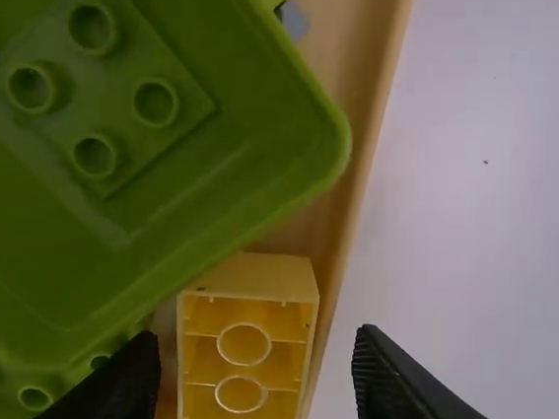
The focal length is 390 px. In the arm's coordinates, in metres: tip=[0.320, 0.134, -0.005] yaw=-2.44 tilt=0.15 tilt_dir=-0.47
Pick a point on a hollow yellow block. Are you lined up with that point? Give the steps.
Hollow yellow block: at (248, 279)
Going straight down, the gripper lands at: (253, 350)
Offset right in the image ≈ -0.002 m
Offset up in the image ≈ 0.018 m
Image right, in the arm's axes = (cos(yaw), sin(yaw)) = (cos(-2.44), sin(-2.44)) = (-0.764, -0.645)
Image up, in the arm's axes = (-sin(yaw), cos(yaw)) = (0.645, -0.764)
Move = offset right × image right + offset up × image up = -0.002 × (-0.764, -0.645) + 0.018 × (0.645, -0.764) = (0.013, -0.012) m
Goal = tip + move = (0.320, 0.134) + (0.013, -0.012) = (0.333, 0.122) m
Length of the move = √(0.013² + (-0.012)²) = 0.018 m
Lined up (within 0.02 m)? 0.018 < 0.02, so yes
